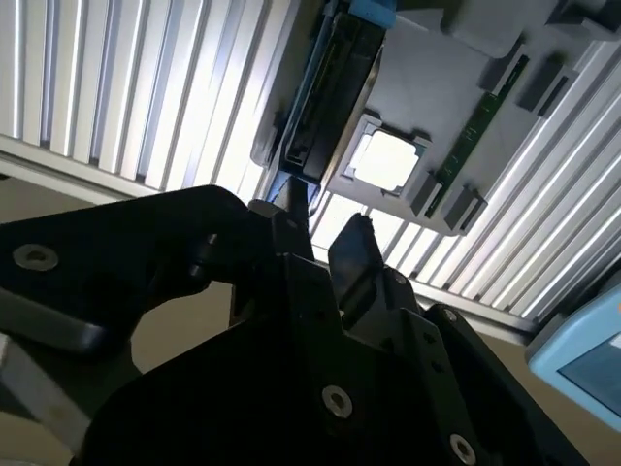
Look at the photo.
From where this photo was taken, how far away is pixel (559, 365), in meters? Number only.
0.406
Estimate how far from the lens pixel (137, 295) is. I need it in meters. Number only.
0.070
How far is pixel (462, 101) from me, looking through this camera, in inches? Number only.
11.7
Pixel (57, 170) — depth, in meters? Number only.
0.339
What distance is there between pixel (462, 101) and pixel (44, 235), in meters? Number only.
0.301
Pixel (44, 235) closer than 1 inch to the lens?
no
